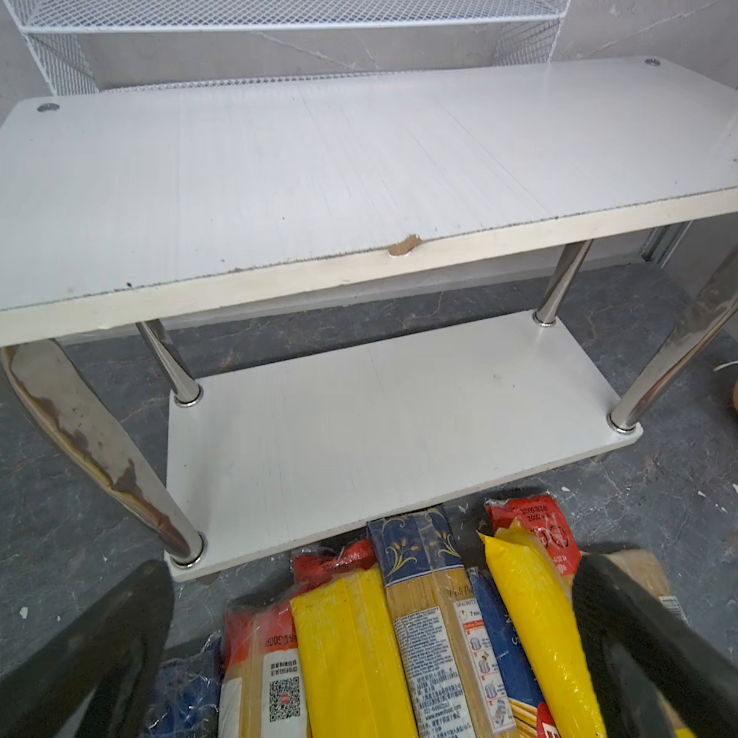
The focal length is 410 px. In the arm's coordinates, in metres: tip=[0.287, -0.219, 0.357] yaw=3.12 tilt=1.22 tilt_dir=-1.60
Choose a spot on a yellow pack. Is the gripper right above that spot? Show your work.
Yellow pack: pixel (357, 687)
Where the gripper would land: (356, 714)
Error right in the picture ≈ 0.000 m
Error up in the picture ≈ 0.014 m
Picture right, in the arm's axes = (cos(yaw), sin(yaw)) = (cos(3.12), sin(3.12)) = (-1.000, 0.022)
Picture up, in the arm's axes = (-sin(yaw), cos(yaw)) = (-0.022, -1.000)
Move = error right × picture right + error up × picture up = 0.000 × (-1.000, 0.022) + 0.014 × (-0.022, -1.000) = (0.000, -0.014) m
Goal = tip + move = (0.287, -0.219) + (0.000, -0.014) = (0.287, -0.233) m
Distance to move = √(0.000² + (-0.014)²) = 0.014 m
Lined up (within 0.02 m)? 0.014 < 0.02, so yes
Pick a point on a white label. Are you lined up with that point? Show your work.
White label: pixel (430, 665)
Where the gripper would land: (356, 714)
Error right in the picture ≈ 0.055 m
Error up in the picture ≈ 0.025 m
Picture right, in the arm's axes = (cos(yaw), sin(yaw)) = (cos(3.12), sin(3.12)) = (-1.000, 0.022)
Picture up, in the arm's axes = (-sin(yaw), cos(yaw)) = (-0.022, -1.000)
Move = error right × picture right + error up × picture up = 0.055 × (-1.000, 0.022) + 0.025 × (-0.022, -1.000) = (-0.056, -0.024) m
Goal = tip + move = (0.287, -0.219) + (-0.056, -0.024) = (0.231, -0.243) m
Distance to move = √((-0.056)² + (-0.024)²) = 0.061 m
Lined up (within 0.02 m)? 0.061 ≥ 0.02, so no
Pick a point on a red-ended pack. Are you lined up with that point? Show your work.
Red-ended pack: pixel (537, 511)
Where the gripper would land: (356, 714)
Error right in the picture ≈ 0.183 m
Error up in the picture ≈ 0.151 m
Picture right, in the arm's axes = (cos(yaw), sin(yaw)) = (cos(3.12), sin(3.12)) = (-1.000, 0.022)
Picture up, in the arm's axes = (-sin(yaw), cos(yaw)) = (-0.022, -1.000)
Move = error right × picture right + error up × picture up = 0.183 × (-1.000, 0.022) + 0.151 × (-0.022, -1.000) = (-0.186, -0.147) m
Goal = tip + move = (0.287, -0.219) + (-0.186, -0.147) = (0.101, -0.366) m
Distance to move = √((-0.186)² + (-0.147)²) = 0.237 m
Lined up (within 0.02 m)? 0.237 ≥ 0.02, so no
